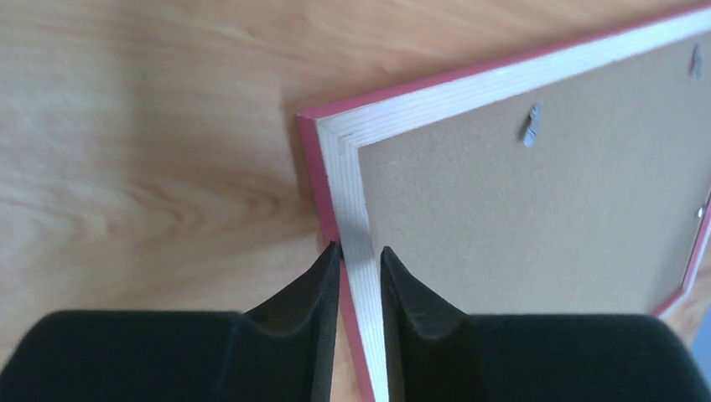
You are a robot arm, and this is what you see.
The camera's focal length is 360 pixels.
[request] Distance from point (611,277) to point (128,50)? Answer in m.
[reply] 0.381 metres
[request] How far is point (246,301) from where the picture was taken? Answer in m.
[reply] 0.153 metres
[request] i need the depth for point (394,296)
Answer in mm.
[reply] 99 millimetres
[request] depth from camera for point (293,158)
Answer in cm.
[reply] 14.3 centimetres
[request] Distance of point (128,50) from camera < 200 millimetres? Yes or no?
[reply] yes
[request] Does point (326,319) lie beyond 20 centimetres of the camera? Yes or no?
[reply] no
